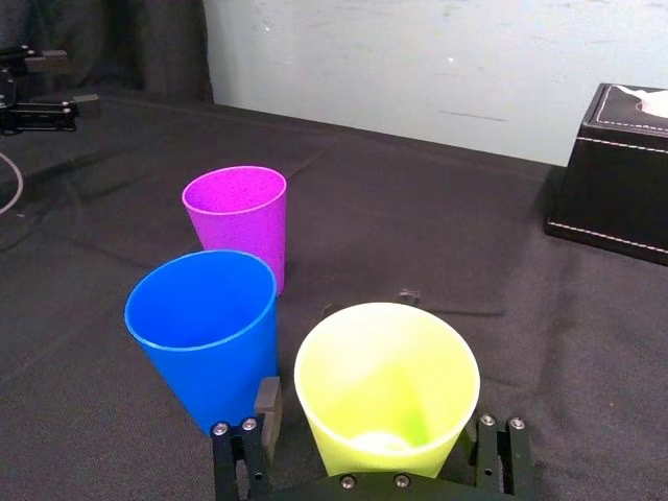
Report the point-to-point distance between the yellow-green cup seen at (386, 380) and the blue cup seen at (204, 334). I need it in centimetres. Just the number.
10.3
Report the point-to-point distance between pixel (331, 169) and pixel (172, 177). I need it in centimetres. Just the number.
17.6
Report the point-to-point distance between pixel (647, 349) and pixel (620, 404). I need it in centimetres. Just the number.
5.2
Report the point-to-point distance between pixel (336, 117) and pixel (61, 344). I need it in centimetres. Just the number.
73.6
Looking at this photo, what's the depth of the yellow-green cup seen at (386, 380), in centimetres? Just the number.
17.8
